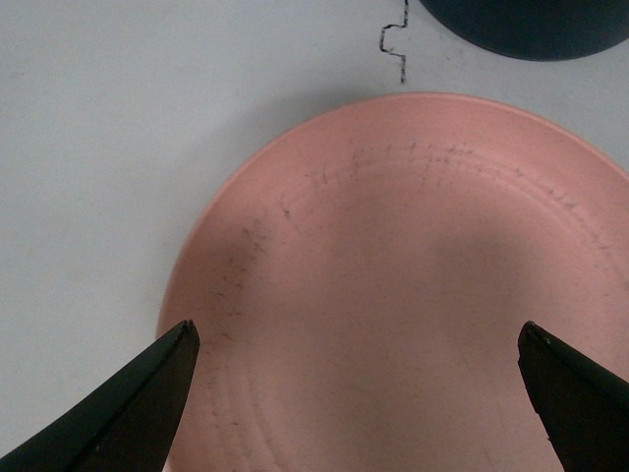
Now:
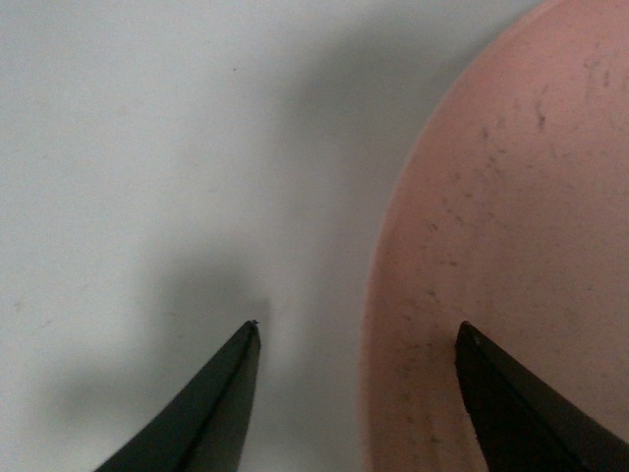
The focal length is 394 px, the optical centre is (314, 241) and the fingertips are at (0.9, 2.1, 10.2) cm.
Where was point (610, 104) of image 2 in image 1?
[331, 193]
